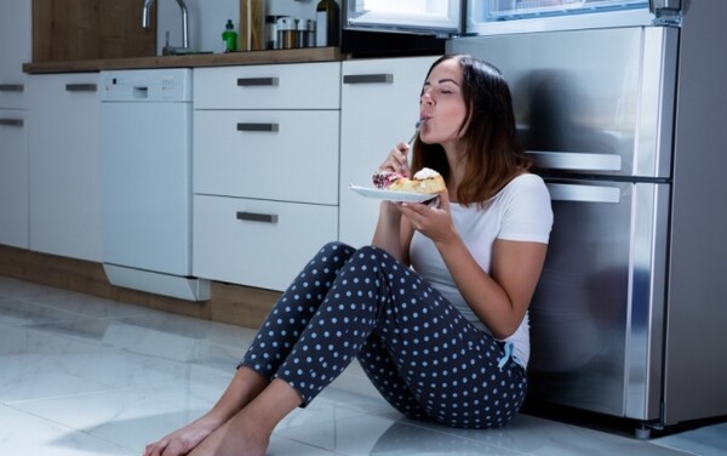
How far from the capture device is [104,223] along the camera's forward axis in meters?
4.23

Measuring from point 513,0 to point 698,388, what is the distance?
97cm

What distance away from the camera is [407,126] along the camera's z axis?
10.2 feet

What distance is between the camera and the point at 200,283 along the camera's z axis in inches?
153

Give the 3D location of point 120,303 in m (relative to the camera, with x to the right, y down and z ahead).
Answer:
(-0.89, 0.28, 4.25)

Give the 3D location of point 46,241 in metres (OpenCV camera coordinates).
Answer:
(-1.26, 0.06, 4.61)

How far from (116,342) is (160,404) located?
86cm

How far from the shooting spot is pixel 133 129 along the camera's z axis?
407cm

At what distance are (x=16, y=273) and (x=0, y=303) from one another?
789 millimetres

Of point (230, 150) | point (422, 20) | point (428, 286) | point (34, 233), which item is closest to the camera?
point (428, 286)

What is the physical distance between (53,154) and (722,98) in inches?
114

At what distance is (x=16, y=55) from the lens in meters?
4.77

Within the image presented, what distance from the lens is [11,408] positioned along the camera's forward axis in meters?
2.55

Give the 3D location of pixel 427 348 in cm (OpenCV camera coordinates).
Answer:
(12, 22, 216)

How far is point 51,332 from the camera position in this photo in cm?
356

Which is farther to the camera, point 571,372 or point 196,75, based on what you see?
point 196,75

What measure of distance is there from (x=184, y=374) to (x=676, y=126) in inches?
55.1

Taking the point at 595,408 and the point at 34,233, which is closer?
the point at 595,408

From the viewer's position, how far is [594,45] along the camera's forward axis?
94.7 inches

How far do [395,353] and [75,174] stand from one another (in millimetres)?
2569

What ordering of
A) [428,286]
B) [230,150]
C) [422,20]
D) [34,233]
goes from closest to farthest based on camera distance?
[428,286] → [422,20] → [230,150] → [34,233]

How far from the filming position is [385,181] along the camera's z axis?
2281mm
